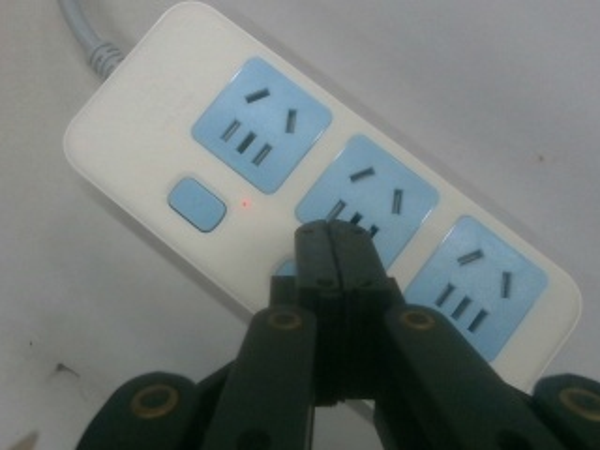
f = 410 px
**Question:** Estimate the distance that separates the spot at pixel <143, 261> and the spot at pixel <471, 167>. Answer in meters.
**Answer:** 0.131

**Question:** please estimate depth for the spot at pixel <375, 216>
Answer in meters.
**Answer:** 0.127

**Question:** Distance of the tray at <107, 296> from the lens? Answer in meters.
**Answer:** Not in the image

